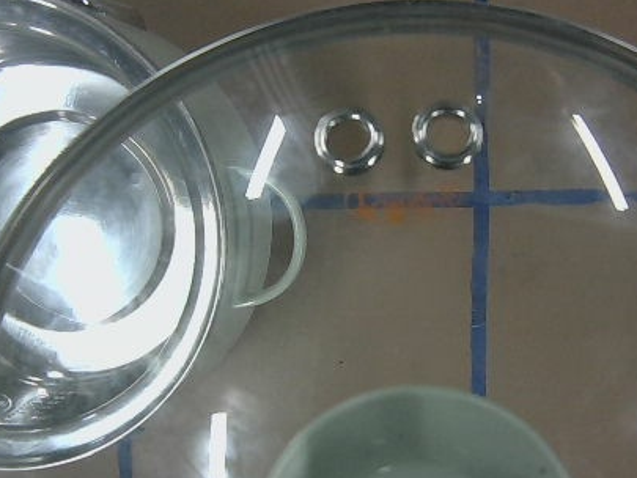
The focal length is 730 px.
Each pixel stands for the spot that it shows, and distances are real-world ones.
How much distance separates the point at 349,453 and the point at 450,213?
13.26 inches

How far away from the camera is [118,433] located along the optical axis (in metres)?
0.39

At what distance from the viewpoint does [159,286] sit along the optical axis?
44.6 centimetres

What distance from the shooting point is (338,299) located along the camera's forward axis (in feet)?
1.57

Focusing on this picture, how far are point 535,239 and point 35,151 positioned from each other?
1.030 feet

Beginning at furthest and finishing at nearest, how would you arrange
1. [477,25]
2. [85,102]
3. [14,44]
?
[85,102], [14,44], [477,25]

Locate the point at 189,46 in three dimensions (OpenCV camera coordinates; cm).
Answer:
(-8.1, -12.2, 47.5)

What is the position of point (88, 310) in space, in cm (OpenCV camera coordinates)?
(-14.0, 4.4, 45.2)

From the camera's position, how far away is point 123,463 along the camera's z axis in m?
0.49

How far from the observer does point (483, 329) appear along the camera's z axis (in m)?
0.47

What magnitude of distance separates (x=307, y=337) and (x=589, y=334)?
0.609ft

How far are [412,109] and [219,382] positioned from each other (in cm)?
21.6

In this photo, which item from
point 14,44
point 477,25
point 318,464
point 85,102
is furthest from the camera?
point 85,102

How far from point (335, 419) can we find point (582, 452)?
1.246ft

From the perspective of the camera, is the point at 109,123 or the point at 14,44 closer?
the point at 109,123

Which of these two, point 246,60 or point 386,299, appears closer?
point 246,60

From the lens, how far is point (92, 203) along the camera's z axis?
44.5 centimetres

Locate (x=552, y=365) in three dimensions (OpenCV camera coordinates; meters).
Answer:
(0.156, 0.084, 0.471)

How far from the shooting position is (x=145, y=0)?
1.558 ft

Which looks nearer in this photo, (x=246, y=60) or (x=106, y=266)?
(x=246, y=60)

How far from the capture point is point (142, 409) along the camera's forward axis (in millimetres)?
381

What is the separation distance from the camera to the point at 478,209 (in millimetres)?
466

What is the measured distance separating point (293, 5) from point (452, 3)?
0.30 m
